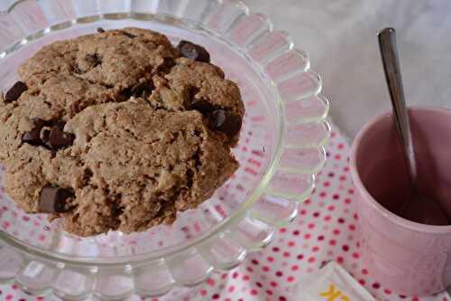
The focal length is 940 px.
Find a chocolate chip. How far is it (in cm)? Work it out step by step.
Pixel: (54, 200)
Edges: (38, 207), (74, 193)
Apparent size = sqrt((74 - 38)^2 + (207 - 193)^2) = 39 px
Actual size ≈ 1.8 cm
Distance = focal length * actual size / apparent size = 940 * 1.8 / 39 = 43.4 cm
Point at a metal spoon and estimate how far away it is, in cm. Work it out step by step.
Pixel: (405, 136)
Edges: (383, 30), (427, 223)
Apparent size = sqrt((427 - 383)^2 + (223 - 30)^2) = 198 px
Actual size ≈ 10.4 cm
Distance = focal length * actual size / apparent size = 940 * 10.4 / 198 = 49.4 cm
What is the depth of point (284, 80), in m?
0.498
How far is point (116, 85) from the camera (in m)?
0.471
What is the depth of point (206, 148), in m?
0.448
